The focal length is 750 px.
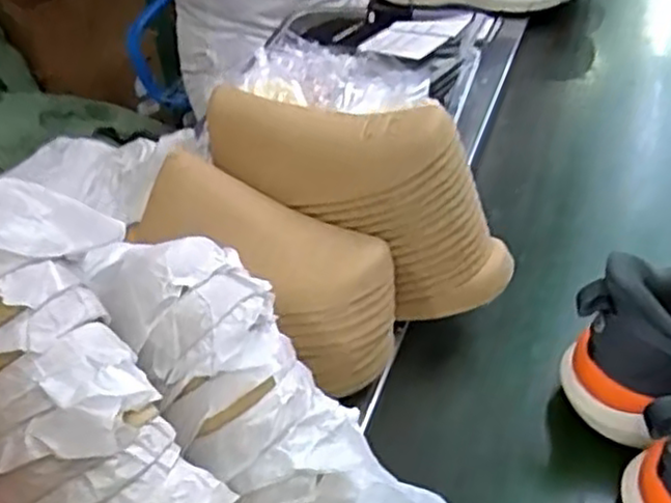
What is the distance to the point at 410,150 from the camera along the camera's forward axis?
0.509 m

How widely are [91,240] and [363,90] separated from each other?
1.588ft

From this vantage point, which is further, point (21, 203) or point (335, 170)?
point (335, 170)

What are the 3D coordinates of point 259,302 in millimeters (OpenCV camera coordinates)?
(-41, 28, 403)

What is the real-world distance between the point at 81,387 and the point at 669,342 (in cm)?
35.9

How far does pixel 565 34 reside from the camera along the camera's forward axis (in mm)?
1053

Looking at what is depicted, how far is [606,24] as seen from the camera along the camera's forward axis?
106.7 cm

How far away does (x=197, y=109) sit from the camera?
1288mm

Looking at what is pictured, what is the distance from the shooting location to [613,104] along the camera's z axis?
937mm

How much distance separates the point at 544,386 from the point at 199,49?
843mm

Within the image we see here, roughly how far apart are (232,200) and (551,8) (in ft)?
2.338

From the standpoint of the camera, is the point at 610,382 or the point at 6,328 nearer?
the point at 6,328

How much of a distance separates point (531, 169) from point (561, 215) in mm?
91

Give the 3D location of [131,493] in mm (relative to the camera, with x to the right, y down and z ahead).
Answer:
(-88, 104, 310)

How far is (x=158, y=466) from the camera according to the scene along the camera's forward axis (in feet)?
1.057

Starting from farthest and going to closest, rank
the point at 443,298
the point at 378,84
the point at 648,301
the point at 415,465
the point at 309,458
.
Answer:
1. the point at 378,84
2. the point at 443,298
3. the point at 415,465
4. the point at 648,301
5. the point at 309,458

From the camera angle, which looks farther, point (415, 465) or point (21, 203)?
point (415, 465)

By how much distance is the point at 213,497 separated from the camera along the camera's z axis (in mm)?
335

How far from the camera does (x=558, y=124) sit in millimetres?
911

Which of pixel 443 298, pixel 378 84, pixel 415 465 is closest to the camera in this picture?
pixel 415 465

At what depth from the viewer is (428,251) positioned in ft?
1.819

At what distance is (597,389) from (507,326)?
0.126 meters

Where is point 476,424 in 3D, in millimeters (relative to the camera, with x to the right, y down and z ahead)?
(104, 128, 545)
